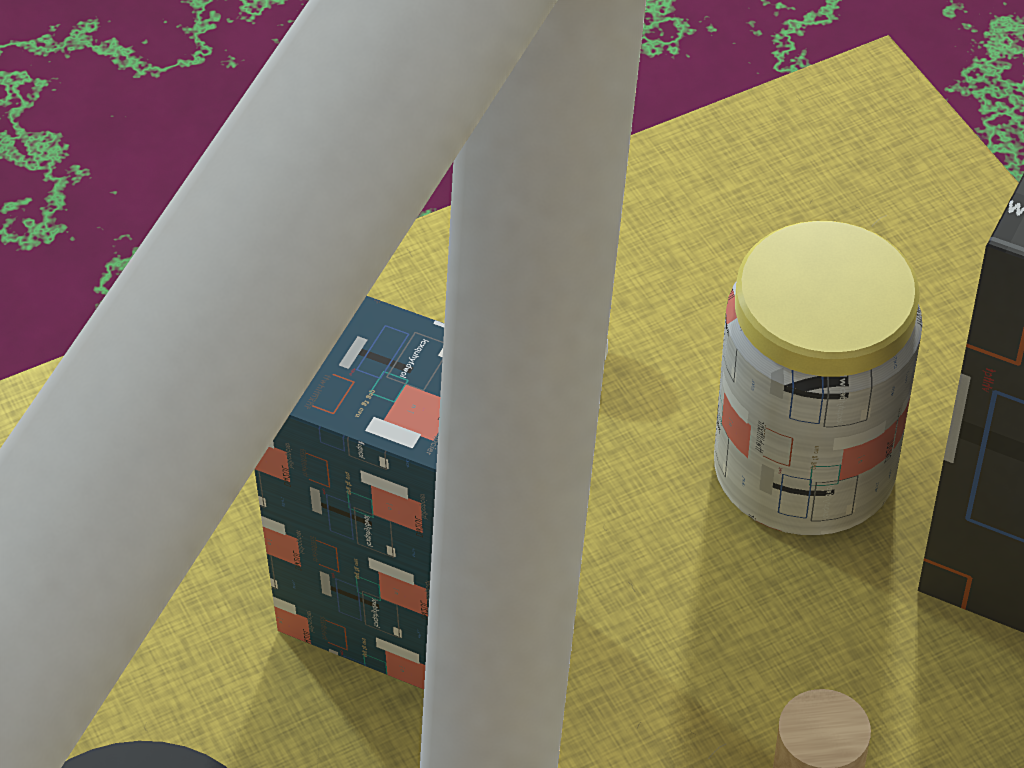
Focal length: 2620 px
Prompt: Is it the jar located at (x=816, y=377) or the point at (x=415, y=229) that's closer to the camera? Answer in JSON.
Response: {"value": "jar located at (x=816, y=377)"}

Prompt: At what distance from the camera does the point at (x=831, y=709) appear in cm? Answer in JSON.
Response: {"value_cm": 103.1}

Prompt: Quick one: depth of the point at (x=426, y=491) in cm? Answer in JSON.
Response: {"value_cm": 97.3}

Prompt: Depth estimate for the point at (x=448, y=193), please. Answer in cm. Answer in JSON.
Response: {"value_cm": 220.8}

Prompt: Give me the range from the camera to the point at (x=989, y=387). Answer in cm. Answer in JSON.
Response: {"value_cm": 99.8}

Prompt: Could you estimate how far the point at (x=1023, y=213) is from the camera in cm? Answer in JSON.
Response: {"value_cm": 95.1}

